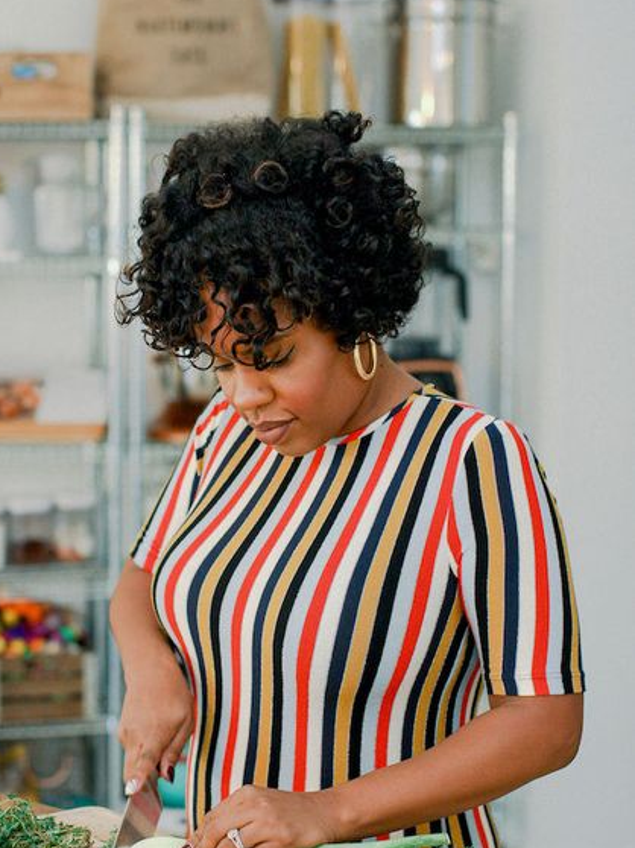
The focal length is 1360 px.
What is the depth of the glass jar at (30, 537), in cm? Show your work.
Edges: (30, 500), (30, 566)
Physical size ≈ 17.5 cm
Size in the image = 566 - 500 = 66 px
Depth = focal length · physical size / size in the image = 1360 · 17.5 / 66 = 360.6 cm
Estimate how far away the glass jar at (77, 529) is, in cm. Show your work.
Edges: (74, 498), (74, 562)
Physical size ≈ 17.1 cm
Size in the image = 562 - 498 = 64 px
Depth = focal length · physical size / size in the image = 1360 · 17.1 / 64 = 363.4 cm
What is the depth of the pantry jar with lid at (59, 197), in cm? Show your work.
Edges: (59, 152), (59, 255)
Physical size ≈ 27.4 cm
Size in the image = 255 - 152 = 103 px
Depth = focal length · physical size / size in the image = 1360 · 27.4 / 103 = 361.8 cm
